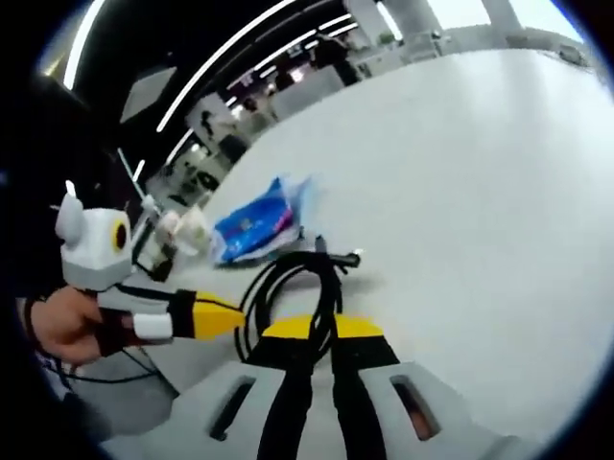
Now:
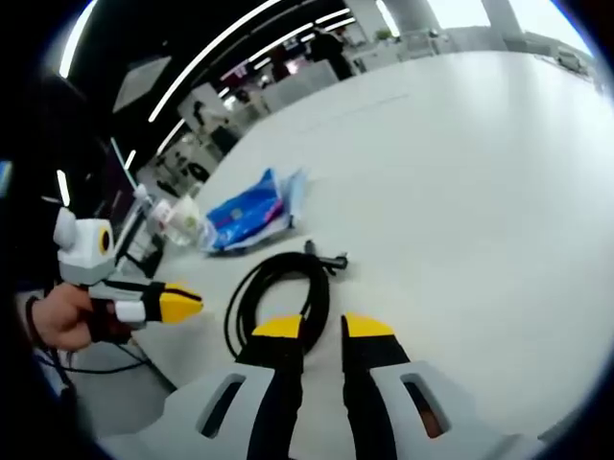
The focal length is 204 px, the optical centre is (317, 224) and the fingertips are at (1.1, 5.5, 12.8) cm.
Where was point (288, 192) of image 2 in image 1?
[298, 201]
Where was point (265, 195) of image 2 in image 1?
[274, 204]
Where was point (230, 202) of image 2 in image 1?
[239, 212]
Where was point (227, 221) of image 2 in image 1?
[236, 232]
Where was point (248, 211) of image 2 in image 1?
[258, 221]
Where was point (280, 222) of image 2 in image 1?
[290, 233]
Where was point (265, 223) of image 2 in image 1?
[274, 234]
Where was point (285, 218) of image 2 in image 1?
[295, 228]
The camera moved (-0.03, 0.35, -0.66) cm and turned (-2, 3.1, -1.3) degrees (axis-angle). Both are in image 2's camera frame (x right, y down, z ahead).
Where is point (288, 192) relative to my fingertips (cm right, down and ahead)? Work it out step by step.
Same point in image 1: (298, 201)
Lens distortion: small
Corrected for the turn = (298, 201) rotated by (2, -3.1, 1.3) degrees = (287, 193)
Disparity in x = 287 - 288 = -1 px, too small to triangulate
Depth by eye ≈ 24.2 cm
Right of the camera = (x - centre x) * depth / focal length = (288 - 317) * 24.2 / 204 = -3.4 cm
Down from the camera = (y - centre y) * depth / focal length = (192 - 224) * 24.2 / 204 = -3.8 cm
Offset = (right, down, depth) - fingertips = (-3.4, -3.8, 24.2) - (1.1, 5.5, 12.8) = (-4.5, -9.3, 11.4) cm
Is that point where the fingertips would close? no
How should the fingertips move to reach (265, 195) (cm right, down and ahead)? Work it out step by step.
Same point in image 1: (274, 204)
Lens distortion: small
Corrected for the turn = (274, 204) rotated by (2, -3.1, 1.3) degrees = (263, 195)
Disparity in x = 263 - 265 = -2 px, too small to triangulate
Depth by eye ≈ 27.6 cm
Right of the camera ≈ -7.3 cm
Down from the camera ≈ -4.1 cm
Offset = (right, down, depth) - fingertips = (-7.3, -4.1, 27.6) - (1.1, 5.5, 12.8) = (-8.4, -9.6, 14.8) cm
Is that point where the fingertips would close? no
